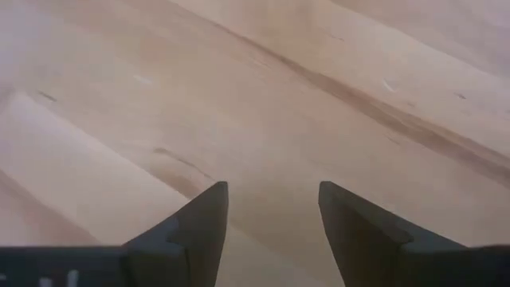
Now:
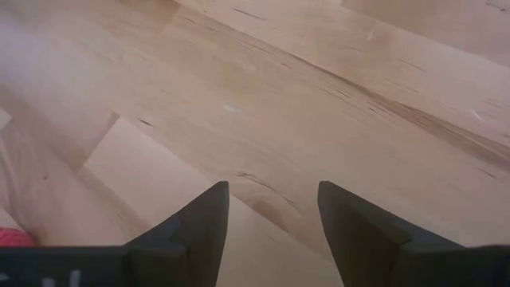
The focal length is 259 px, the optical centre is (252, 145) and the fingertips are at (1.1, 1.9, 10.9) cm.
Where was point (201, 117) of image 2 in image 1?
[112, 90]
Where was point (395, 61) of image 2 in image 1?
[316, 31]
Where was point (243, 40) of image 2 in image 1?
[159, 3]
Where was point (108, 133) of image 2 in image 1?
[4, 110]
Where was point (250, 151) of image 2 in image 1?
[167, 125]
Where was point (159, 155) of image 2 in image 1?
[66, 134]
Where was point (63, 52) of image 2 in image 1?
out of view
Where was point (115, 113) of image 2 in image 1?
[9, 87]
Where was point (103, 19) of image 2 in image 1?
out of view
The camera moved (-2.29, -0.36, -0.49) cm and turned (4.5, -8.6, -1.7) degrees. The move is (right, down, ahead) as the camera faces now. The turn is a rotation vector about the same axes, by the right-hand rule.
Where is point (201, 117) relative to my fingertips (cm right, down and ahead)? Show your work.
Match in image 1: (112, 90)
Lens distortion: small
Corrected for the turn = (112, 90) rotated by (-4.5, 8.6, 1.7) degrees = (161, 111)
Shift in x = 161 - 201 = -40 px
Pixels from centre = 161 - 252 = -91 px
Depth = (focal length * move right - pixels from centre * move ahead) / shift = (259 * (-2.29) - (-91) * (-0.49)) / (-40) = (-593.11 - 44.59) / (-40) = -637.7 / (-40) = 15.9 cm
Right of the camera = (x - centre x) * depth / focal length = (201 - 252) * 15.9 / 259 = -3.1 cm
Down from the camera = (y - centre y) * depth / focal length = (117 - 145) * 15.9 / 259 = -1.7 cm
Offset = (right, down, depth) - fingertips = (-3.1, -1.7, 15.9) - (1.1, 1.9, 10.9) = (-4.2, -3.6, 5.0) cm
Between the fingers? no
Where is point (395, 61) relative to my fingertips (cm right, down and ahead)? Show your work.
Match in image 1: (316, 31)
Lens distortion: small
Corrected for the turn = (316, 31) rotated by (-4.5, 8.6, 1.7) degrees = (360, 52)
Shift in x = 360 - 395 = -35 px
Pixels from centre = 360 - 252 = 108 px
Depth = (focal length * move right - pixels from centre * move ahead) / shift = (259 * (-2.29) - 108 * (-0.49)) / (-35) = (-593.11 - (-52.92)) / (-35) = -540.19 / (-35) = 15.4 cm
Right of the camera = (x - centre x) * depth / focal length = (395 - 252) * 15.4 / 259 = 8.5 cm
Down from the camera = (y - centre y) * depth / focal length = (61 - 145) * 15.4 / 259 = -5.0 cm
Offset = (right, down, depth) - fingertips = (8.5, -5.0, 15.4) - (1.1, 1.9, 10.9) = (7.4, -6.9, 4.5) cm
Between the fingers? no
